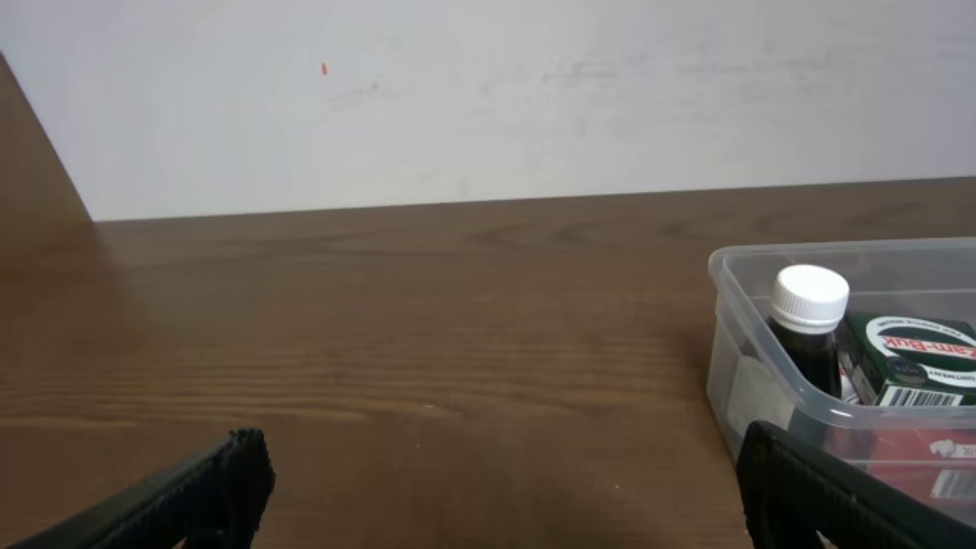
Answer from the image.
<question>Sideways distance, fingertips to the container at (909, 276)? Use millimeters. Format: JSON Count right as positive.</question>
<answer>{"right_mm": 251}</answer>
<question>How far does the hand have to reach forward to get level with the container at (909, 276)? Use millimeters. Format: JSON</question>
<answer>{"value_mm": 193}</answer>
